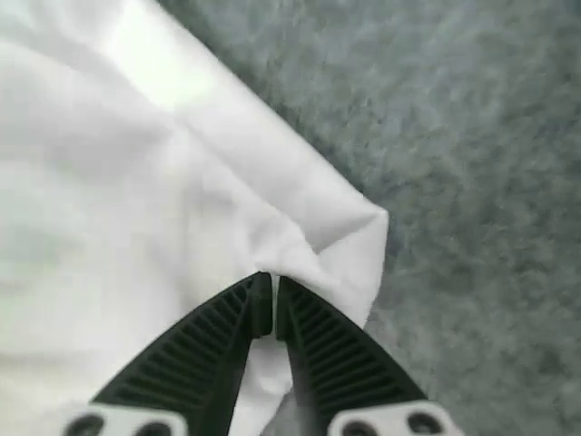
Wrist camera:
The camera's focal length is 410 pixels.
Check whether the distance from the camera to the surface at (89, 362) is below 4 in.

no

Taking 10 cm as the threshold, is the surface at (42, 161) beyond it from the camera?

yes

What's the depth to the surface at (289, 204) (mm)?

approx. 128 mm

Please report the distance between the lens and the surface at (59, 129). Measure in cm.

approx. 12.5 cm

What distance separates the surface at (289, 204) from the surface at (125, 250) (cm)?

approx. 5.8 cm

